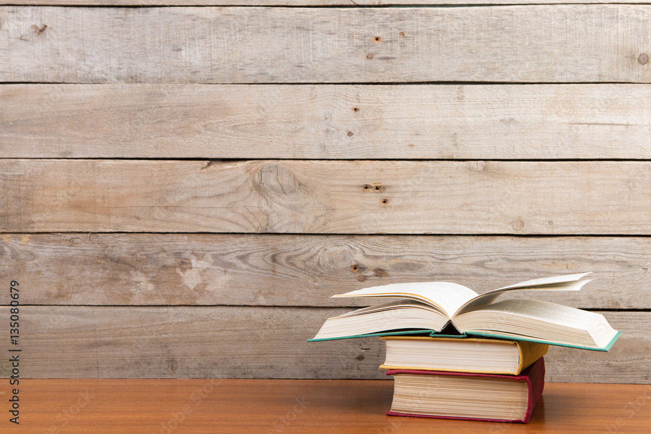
**If I'm looking through this camera, how far away is the yellow book cover at (461, 354)?**
73.8 cm

**Looking at this photo, what's the depth of the red book cover at (526, 375)?**
71.8 cm

**Let me check the distance from the stack of book at (470, 346) to the red book cover at (526, 375).**
5.5 cm

